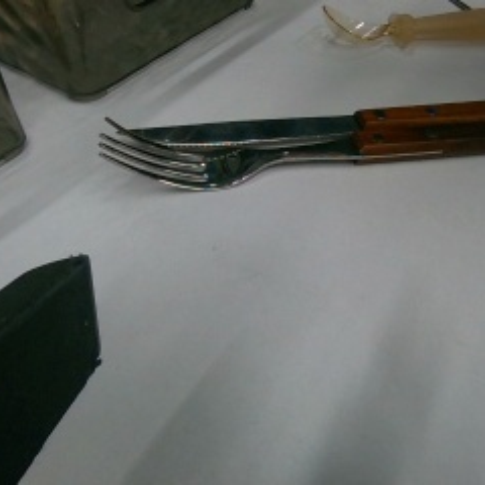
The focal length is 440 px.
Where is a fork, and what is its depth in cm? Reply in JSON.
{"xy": [215, 170], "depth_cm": 18.1}
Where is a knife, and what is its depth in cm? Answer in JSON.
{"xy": [294, 132], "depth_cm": 19.6}
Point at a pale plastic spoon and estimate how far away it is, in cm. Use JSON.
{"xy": [477, 25], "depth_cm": 27.0}
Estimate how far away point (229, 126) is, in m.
0.195
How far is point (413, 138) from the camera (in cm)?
19.6
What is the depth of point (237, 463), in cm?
11.7
